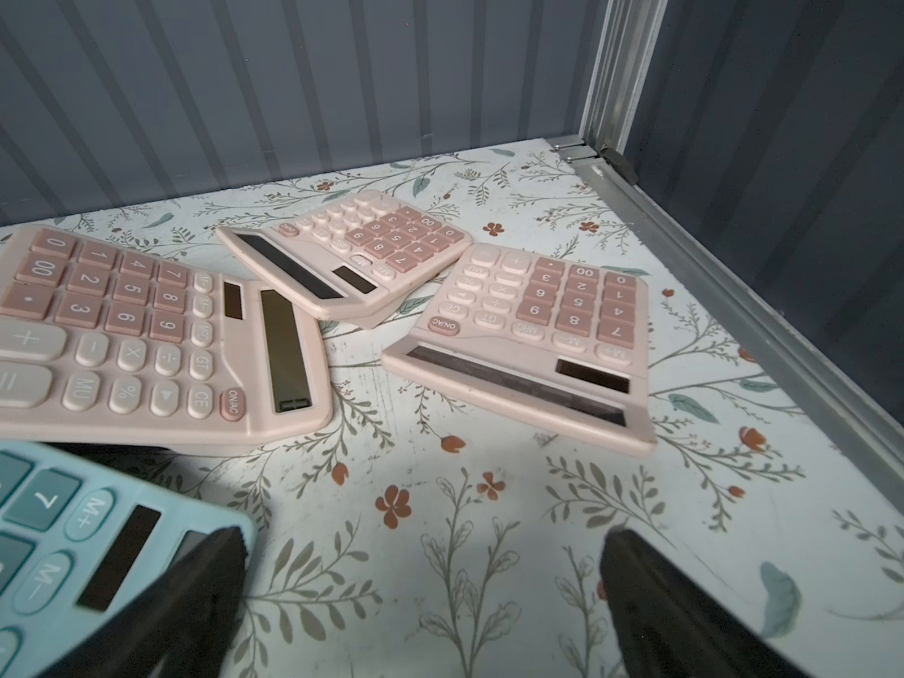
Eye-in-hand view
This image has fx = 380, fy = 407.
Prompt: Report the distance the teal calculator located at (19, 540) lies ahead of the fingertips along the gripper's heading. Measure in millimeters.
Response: 26 millimeters

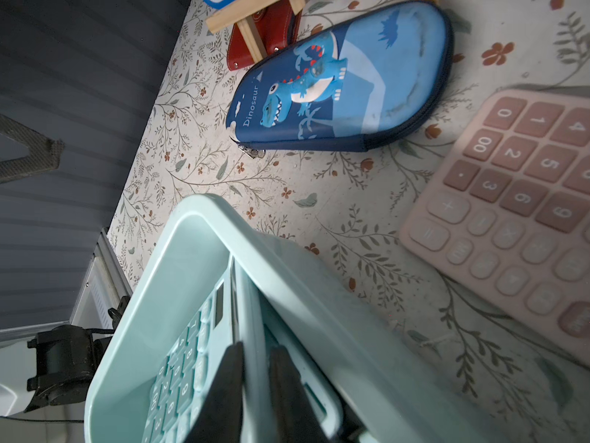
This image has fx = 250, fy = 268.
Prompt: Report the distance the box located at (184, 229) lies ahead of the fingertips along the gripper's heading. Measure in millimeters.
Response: 71 millimeters

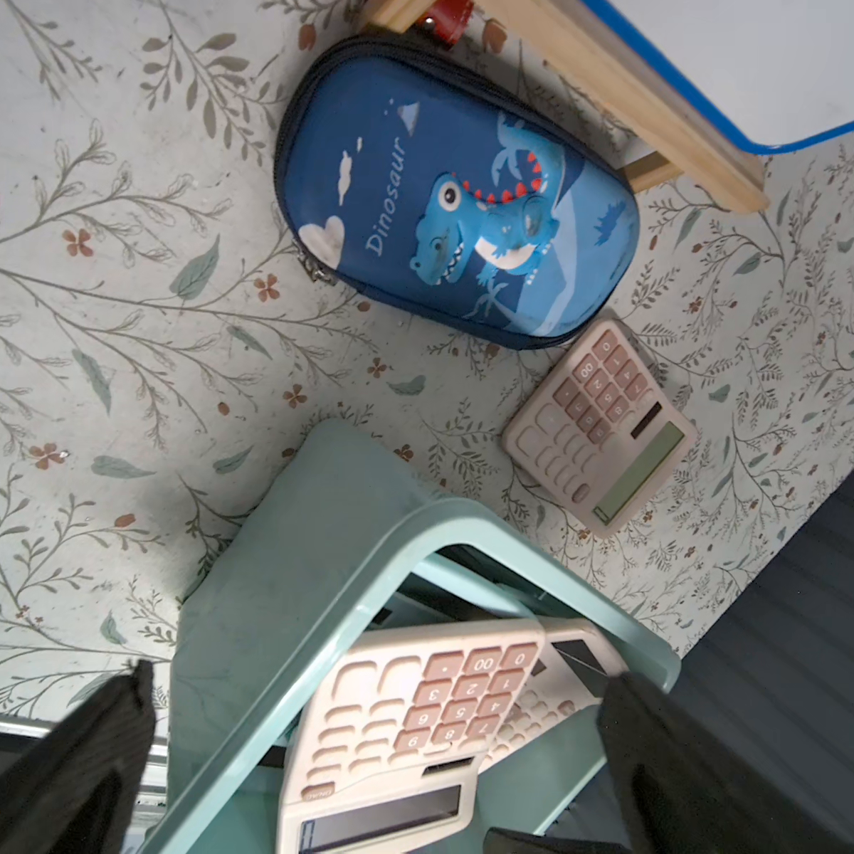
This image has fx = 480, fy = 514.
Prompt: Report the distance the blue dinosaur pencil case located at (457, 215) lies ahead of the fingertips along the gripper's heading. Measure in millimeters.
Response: 196 millimeters

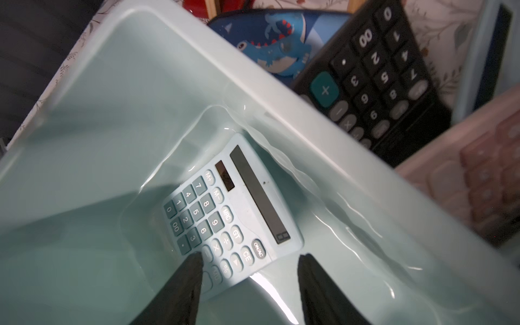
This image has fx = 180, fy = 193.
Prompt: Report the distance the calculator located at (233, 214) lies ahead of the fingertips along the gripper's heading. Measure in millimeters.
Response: 83 millimeters

